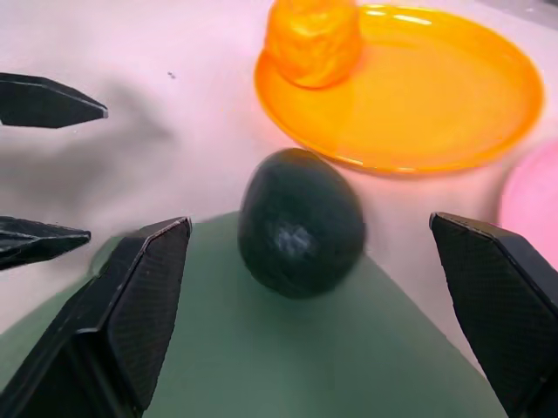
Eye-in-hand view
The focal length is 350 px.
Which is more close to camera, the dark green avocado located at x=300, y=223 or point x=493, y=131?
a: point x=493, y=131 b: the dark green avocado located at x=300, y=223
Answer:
b
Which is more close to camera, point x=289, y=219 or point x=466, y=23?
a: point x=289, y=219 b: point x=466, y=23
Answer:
a
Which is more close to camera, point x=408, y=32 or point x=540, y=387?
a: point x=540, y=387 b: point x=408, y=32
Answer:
a
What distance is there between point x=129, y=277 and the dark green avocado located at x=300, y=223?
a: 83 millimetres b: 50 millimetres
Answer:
a
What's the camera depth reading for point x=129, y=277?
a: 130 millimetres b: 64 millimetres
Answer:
b
